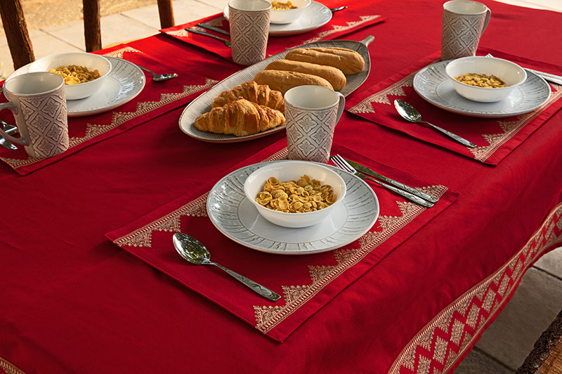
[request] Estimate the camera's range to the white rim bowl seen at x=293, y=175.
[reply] 54 in
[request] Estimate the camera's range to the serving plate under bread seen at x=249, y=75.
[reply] 69 in
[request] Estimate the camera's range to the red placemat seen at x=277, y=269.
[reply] 49 in
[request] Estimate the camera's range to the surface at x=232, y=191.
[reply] 53 in
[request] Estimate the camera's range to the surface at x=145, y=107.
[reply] 66 in
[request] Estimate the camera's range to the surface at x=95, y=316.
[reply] 46 in
